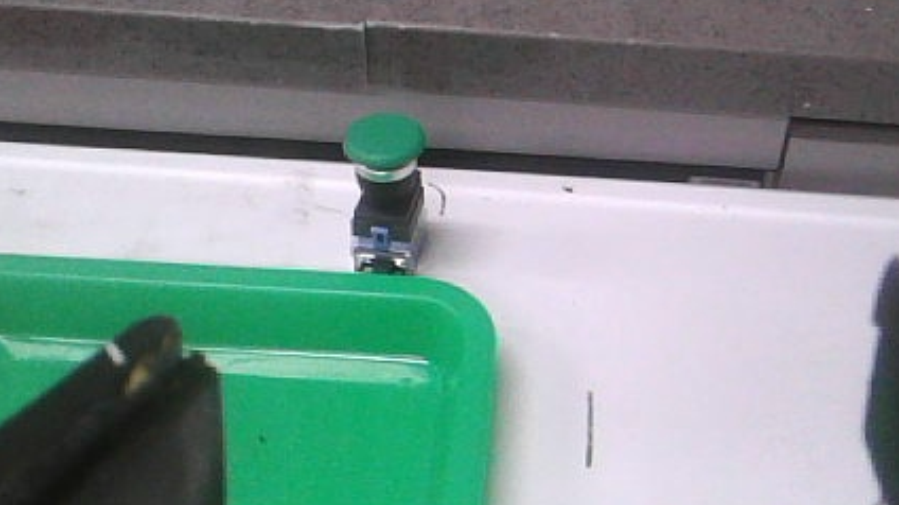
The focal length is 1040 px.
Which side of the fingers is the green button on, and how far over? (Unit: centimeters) left 6.7 centimeters
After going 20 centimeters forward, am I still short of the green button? yes
